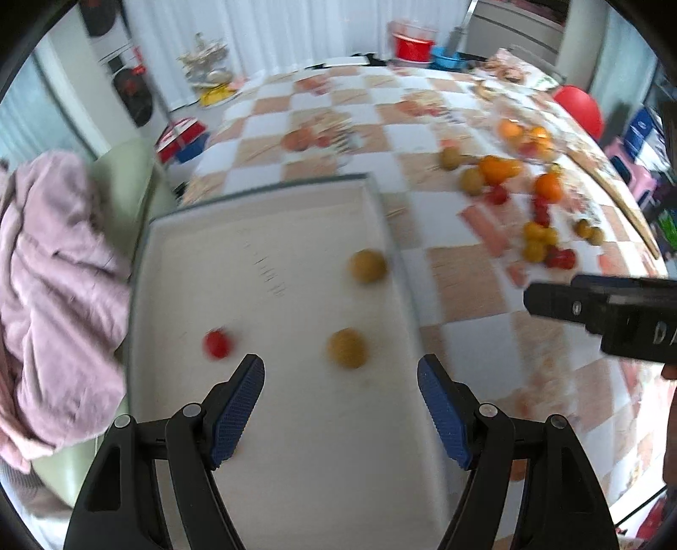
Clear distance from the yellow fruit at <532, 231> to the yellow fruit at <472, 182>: 5 centimeters
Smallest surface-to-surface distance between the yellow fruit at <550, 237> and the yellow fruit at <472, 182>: 8 centimeters
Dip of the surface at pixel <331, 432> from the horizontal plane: 3 deg
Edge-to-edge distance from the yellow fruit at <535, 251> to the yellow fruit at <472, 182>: 7 centimeters
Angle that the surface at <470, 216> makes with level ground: 0 deg
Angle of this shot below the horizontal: 64 deg
